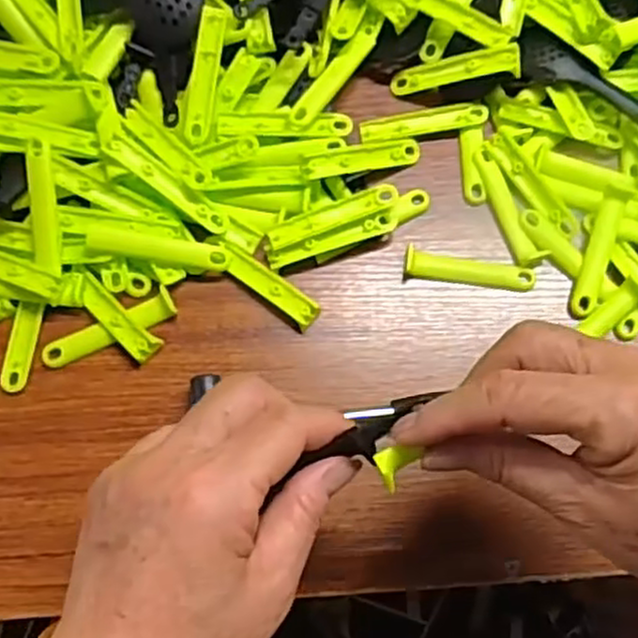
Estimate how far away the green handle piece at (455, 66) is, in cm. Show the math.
Edge pixels: (390, 82), (520, 58)
Real size ≈ 7.7 cm
Size in the image = sqrt((520 - 390)^2 + (82 - 58)^2) = 132 px
Focal length ≈ 750 px
Distance from the camera = focal length * real size / size in the image = 750 * 7.7 / 132 = 43.8 cm
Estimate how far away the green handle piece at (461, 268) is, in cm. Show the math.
Edge pixels: (404, 261), (535, 277)
Real size ≈ 7.6 cm
Size in the image = sqrt((535 - 404)^2 + (277 - 261)^2) = 132 px
Distance from the camera = focal length * real size / size in the image = 750 * 7.6 / 132 = 43.2 cm
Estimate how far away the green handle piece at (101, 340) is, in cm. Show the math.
Edge pixels: (44, 365), (172, 299)
Real size ≈ 7.9 cm
Size in the image = sqrt((172 - 44)^2 + (365 - 299)^2) = 144 px
Distance from the camera = focal length * real size / size in the image = 750 * 7.9 / 144 = 41.1 cm
